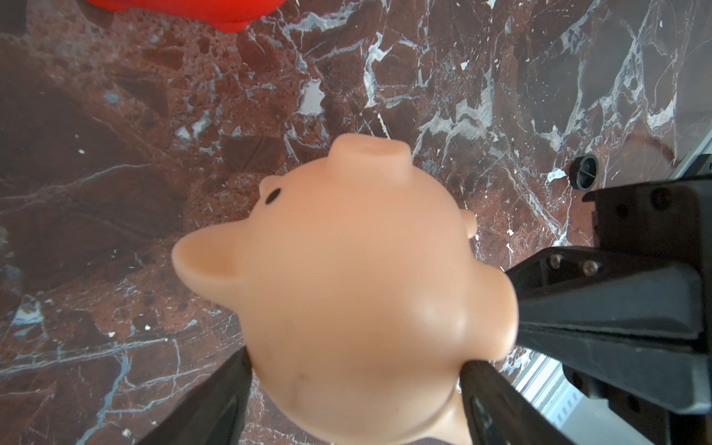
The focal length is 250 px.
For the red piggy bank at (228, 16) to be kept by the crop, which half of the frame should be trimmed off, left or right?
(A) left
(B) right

B

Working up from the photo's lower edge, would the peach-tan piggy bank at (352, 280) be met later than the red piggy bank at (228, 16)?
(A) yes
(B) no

B

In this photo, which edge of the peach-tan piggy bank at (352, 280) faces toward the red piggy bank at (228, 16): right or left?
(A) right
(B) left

B

